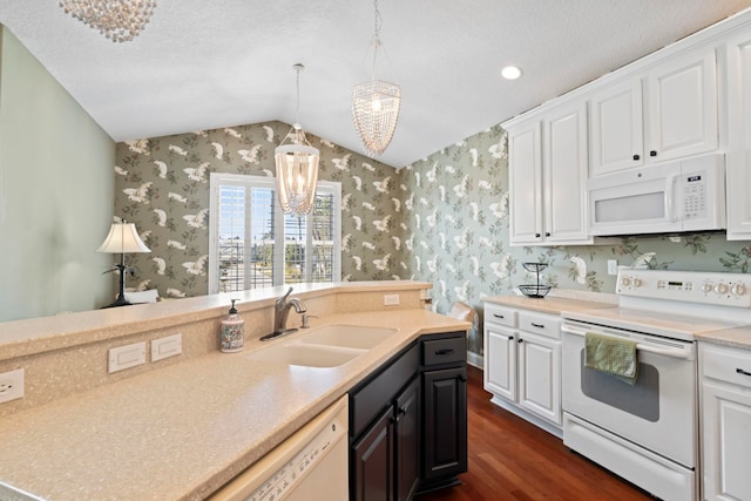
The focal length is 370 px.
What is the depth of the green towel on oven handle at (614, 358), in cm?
204.5
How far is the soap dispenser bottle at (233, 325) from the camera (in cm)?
146.0
